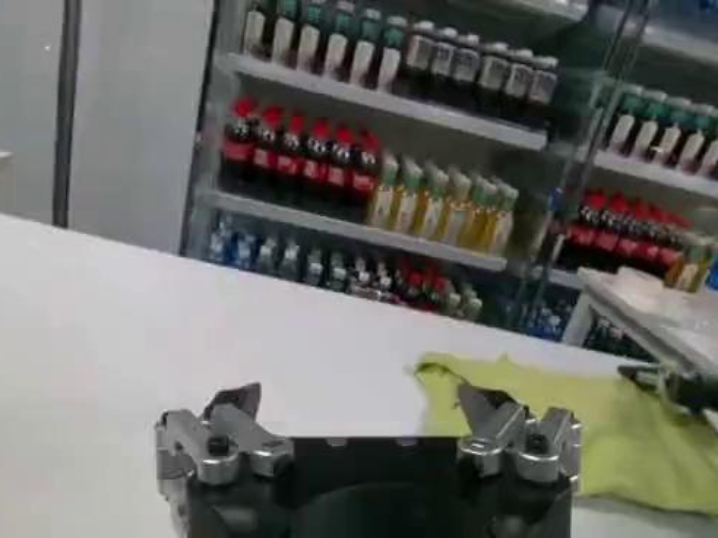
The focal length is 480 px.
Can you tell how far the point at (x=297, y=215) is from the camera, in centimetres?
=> Estimated at 134 cm.
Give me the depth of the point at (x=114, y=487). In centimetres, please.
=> 29 cm.
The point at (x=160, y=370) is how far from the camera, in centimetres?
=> Looks like 41 cm.
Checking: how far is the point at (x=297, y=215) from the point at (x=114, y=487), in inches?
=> My estimate is 43 in.
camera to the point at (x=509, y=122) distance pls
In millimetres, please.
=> 1407 mm.
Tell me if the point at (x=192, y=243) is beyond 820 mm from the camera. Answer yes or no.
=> yes
